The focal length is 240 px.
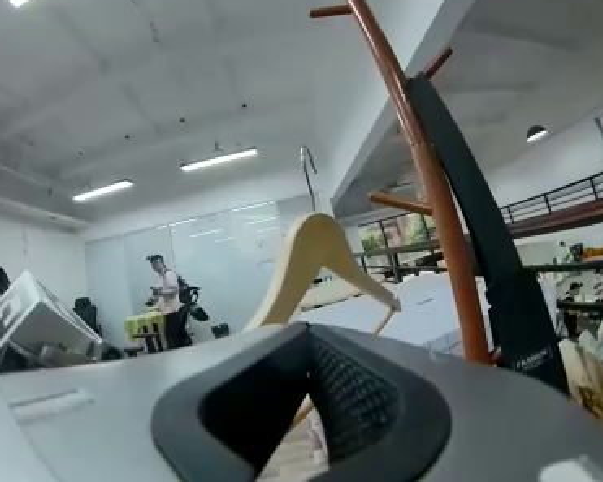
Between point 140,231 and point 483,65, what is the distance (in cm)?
727.3

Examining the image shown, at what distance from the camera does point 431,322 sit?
862 millimetres

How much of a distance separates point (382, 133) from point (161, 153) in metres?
4.03

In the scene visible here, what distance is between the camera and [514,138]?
418.4 cm

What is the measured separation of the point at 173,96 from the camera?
292.3 cm

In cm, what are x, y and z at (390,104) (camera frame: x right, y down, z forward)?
(74.8, -112.4, 177.4)

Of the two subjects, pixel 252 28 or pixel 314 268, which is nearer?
pixel 314 268

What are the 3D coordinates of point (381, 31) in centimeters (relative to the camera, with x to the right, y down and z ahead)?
(12.8, -33.1, 29.7)

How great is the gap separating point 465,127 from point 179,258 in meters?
6.92

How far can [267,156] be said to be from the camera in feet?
15.96

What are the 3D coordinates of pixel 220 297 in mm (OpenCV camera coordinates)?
(-1514, 1083, 4512)

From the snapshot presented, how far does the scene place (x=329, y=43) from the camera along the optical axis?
2.47 meters

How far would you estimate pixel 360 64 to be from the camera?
1.95m

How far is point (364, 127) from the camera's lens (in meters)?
2.29

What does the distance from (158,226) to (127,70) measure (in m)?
3.09

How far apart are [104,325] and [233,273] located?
306.2 centimetres

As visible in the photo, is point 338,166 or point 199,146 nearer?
point 338,166

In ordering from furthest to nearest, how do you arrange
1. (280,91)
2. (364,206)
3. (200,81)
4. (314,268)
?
(364,206) > (280,91) > (200,81) > (314,268)

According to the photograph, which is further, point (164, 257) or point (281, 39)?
point (164, 257)

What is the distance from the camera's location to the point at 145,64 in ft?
7.29

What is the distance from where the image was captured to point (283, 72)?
9.630ft

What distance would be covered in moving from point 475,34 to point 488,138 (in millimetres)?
3307

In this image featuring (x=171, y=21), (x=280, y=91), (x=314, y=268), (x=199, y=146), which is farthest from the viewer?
(x=199, y=146)
